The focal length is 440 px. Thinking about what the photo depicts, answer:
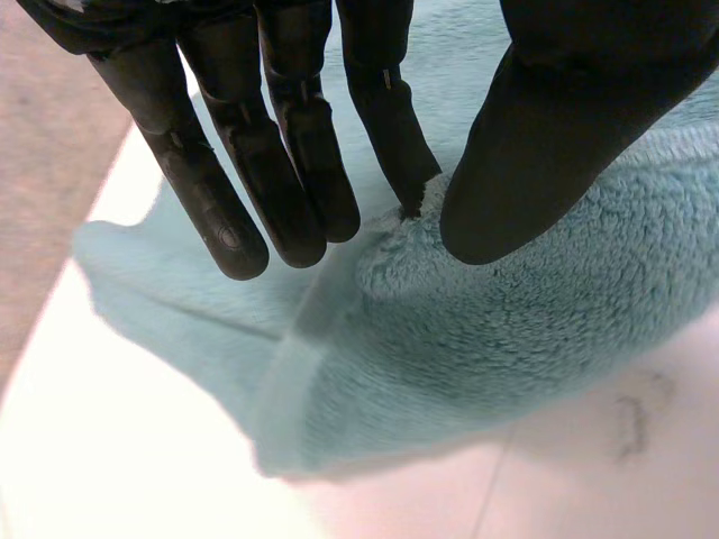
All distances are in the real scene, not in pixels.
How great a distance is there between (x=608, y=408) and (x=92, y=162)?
1.878 ft

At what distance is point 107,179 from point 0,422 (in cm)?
28.9

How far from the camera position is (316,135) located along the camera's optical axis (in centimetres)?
13.7

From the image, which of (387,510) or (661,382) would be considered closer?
(661,382)

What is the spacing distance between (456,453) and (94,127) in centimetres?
54.8

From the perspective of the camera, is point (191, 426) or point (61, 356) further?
point (61, 356)

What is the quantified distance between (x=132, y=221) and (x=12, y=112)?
18.5 cm

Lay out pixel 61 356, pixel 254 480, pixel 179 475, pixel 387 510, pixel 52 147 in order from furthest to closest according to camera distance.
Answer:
1. pixel 52 147
2. pixel 61 356
3. pixel 179 475
4. pixel 254 480
5. pixel 387 510

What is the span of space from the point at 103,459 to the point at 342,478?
0.216m

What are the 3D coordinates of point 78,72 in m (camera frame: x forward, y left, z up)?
(0.487, 0.315, 0.224)

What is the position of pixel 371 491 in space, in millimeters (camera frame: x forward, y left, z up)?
(161, -4, -80)

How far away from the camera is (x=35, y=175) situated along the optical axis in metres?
0.478

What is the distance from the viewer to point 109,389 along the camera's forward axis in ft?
1.081

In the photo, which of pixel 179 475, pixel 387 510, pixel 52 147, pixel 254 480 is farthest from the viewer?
pixel 52 147

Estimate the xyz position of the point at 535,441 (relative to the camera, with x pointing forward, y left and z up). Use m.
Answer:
(0.132, -0.052, -0.051)

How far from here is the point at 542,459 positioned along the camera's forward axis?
5.07 inches

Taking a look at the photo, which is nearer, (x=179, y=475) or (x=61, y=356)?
(x=179, y=475)

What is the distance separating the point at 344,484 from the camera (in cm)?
16.9

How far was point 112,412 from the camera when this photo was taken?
313mm

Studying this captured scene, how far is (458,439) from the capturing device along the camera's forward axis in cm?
14.7

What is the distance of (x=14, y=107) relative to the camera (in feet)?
1.492

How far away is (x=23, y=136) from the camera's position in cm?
46.4

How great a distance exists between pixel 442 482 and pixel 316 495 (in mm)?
58
